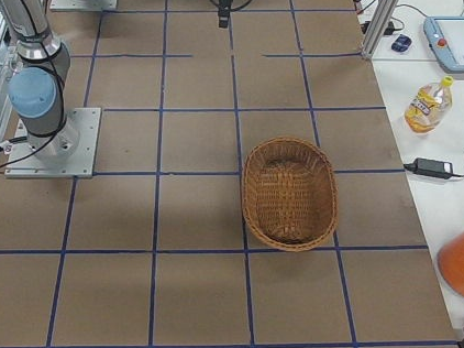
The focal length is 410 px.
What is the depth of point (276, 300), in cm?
99.7
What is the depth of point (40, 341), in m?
0.952
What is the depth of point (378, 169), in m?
1.183
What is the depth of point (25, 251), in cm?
106.2
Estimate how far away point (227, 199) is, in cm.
114.0
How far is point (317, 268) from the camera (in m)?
1.037
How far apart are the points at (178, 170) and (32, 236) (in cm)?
43.9
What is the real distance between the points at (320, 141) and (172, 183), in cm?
46.9
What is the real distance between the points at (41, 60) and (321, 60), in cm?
91.2
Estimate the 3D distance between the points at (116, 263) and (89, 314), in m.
0.138
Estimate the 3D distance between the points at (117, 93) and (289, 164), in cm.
60.8
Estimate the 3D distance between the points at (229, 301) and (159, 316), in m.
0.173
